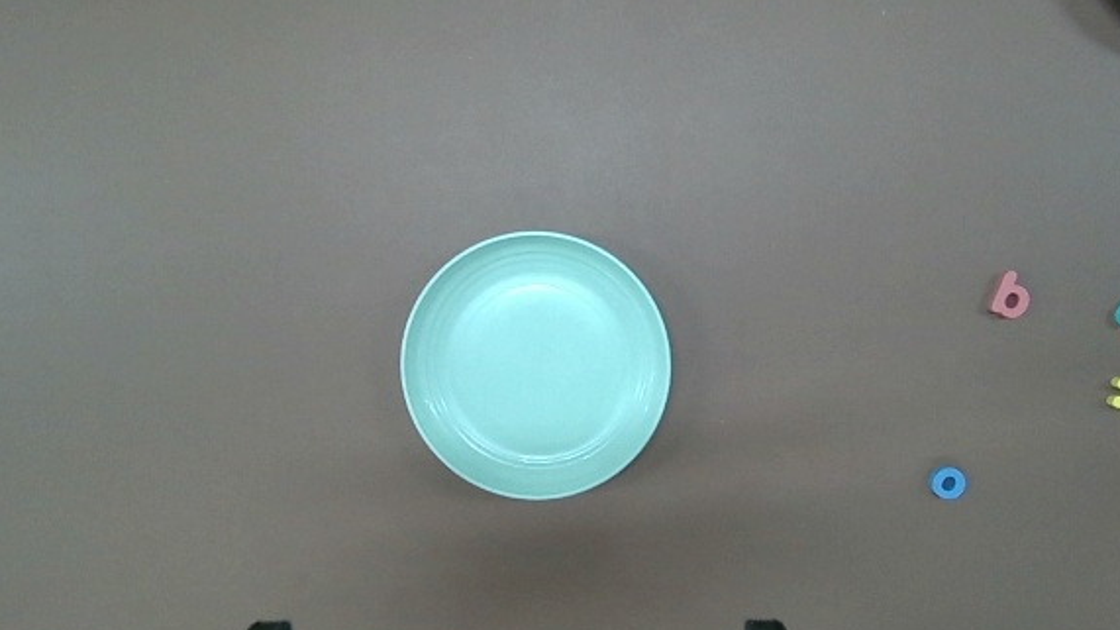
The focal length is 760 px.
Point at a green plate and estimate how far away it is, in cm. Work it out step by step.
Location: (534, 366)
Opposite edges: (401, 366), (671, 366)
Size in the image = 671 - 401 = 270 px
Physical size: about 19.8 cm
Depth = focal length * physical size / size in the image = 760 * 19.8 / 270 = 55.7 cm
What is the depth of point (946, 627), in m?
0.59
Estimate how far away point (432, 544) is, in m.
0.60
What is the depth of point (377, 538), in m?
0.60
